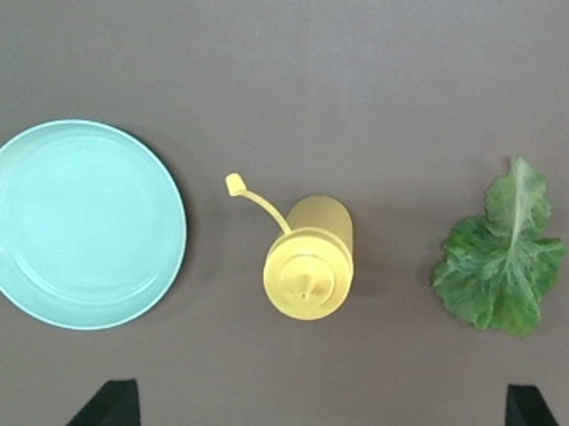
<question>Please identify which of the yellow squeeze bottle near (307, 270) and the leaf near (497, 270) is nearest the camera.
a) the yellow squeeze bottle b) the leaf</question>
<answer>a</answer>
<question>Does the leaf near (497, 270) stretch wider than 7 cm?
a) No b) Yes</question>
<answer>b</answer>
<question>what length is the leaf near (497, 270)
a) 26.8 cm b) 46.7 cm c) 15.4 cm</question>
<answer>c</answer>
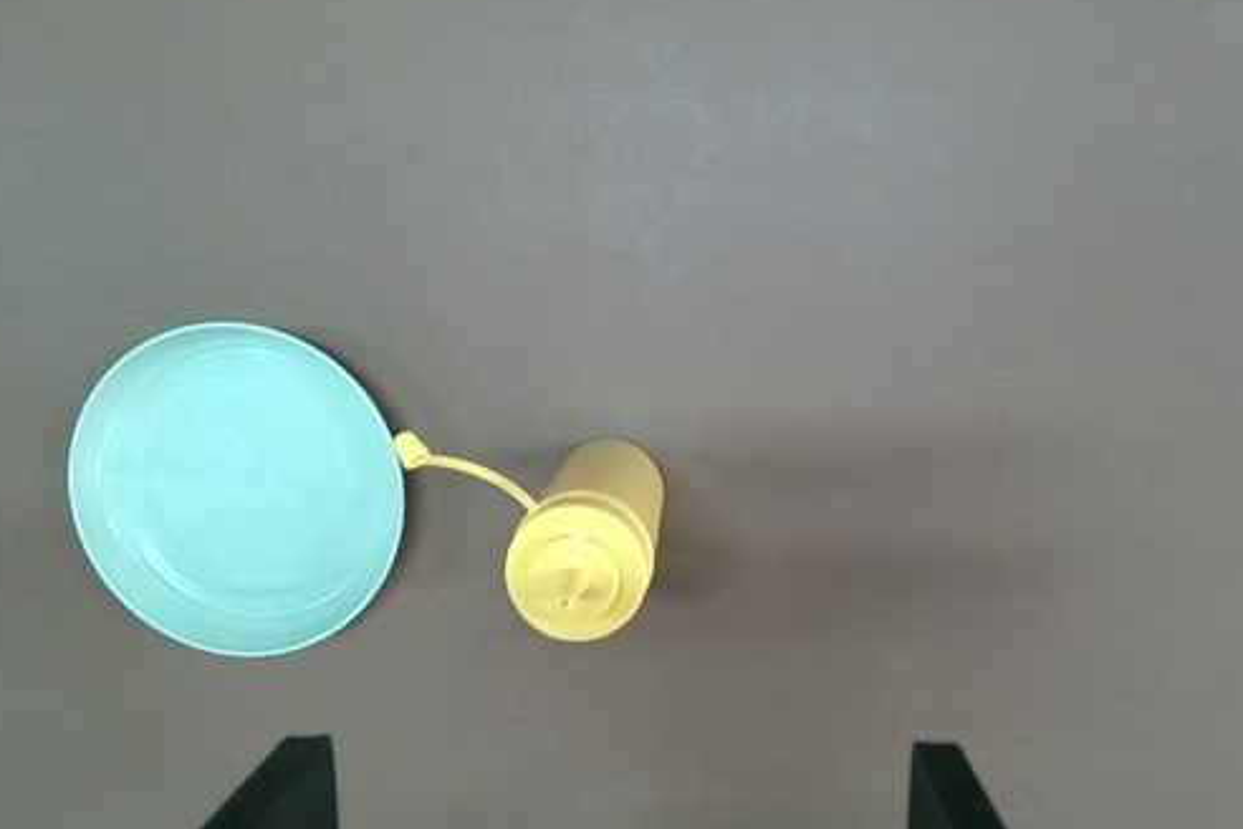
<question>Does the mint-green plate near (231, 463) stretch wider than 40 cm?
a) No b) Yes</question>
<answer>a</answer>
